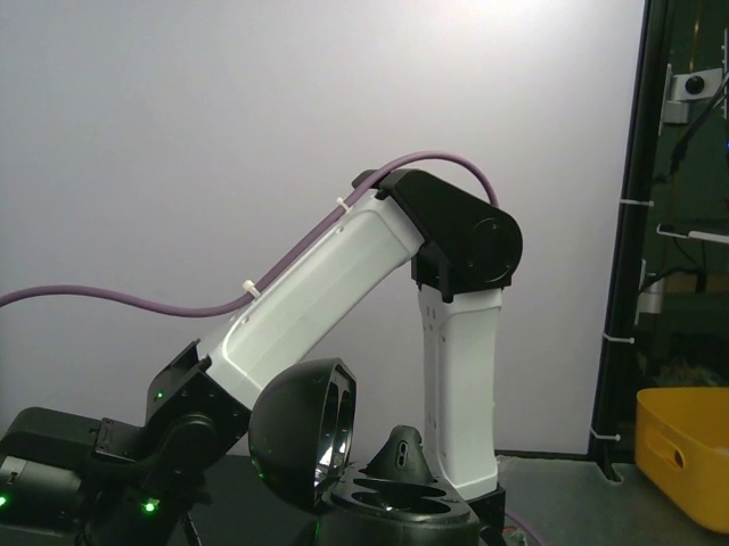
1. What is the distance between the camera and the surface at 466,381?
~0.420 m.
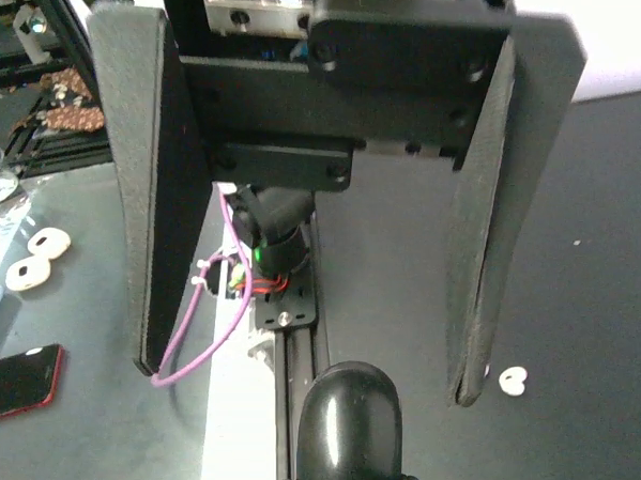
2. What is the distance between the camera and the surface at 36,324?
~0.587 m.
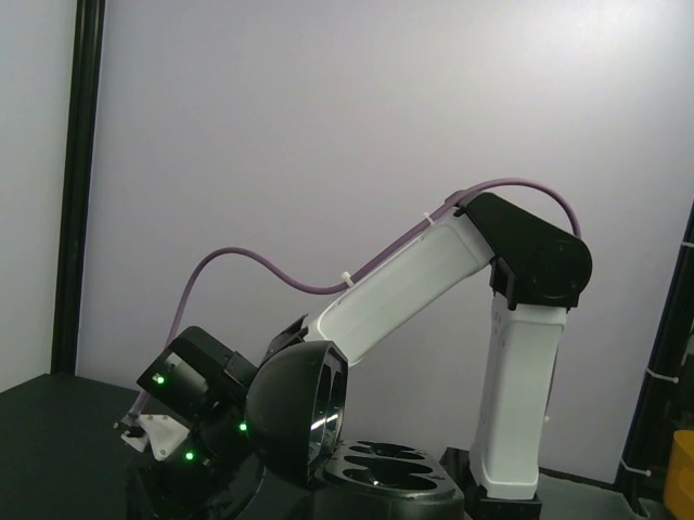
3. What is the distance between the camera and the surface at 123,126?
~0.847 m.
